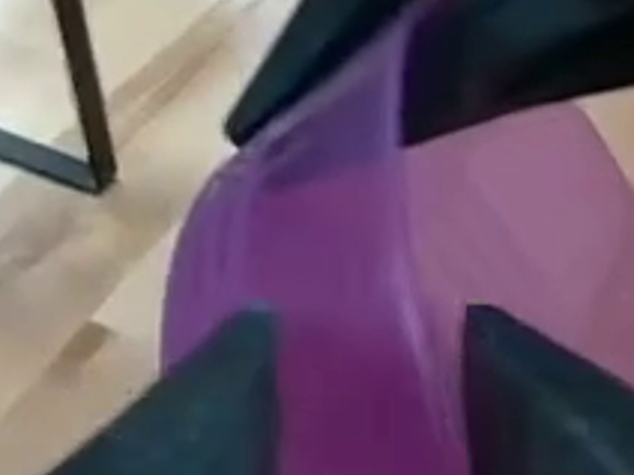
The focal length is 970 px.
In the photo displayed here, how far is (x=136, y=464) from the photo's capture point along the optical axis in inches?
2.74

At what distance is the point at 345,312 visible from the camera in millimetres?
109

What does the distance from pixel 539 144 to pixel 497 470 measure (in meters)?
0.114

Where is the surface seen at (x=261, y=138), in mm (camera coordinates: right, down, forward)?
(-8, -15, 143)

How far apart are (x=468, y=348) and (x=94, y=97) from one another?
20.2cm

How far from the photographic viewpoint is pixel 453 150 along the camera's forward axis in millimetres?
176

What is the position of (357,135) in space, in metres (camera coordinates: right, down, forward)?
(0.005, -0.013, 0.118)

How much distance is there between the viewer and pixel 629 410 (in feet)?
0.263

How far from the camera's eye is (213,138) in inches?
12.83

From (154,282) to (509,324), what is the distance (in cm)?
19.1

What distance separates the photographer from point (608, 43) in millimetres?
152

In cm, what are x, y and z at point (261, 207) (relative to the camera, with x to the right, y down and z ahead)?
(-0.7, -0.4, 12.7)

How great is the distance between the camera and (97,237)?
0.294m

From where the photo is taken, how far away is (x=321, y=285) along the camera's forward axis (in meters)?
0.112

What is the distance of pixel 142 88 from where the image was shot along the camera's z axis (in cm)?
34.8
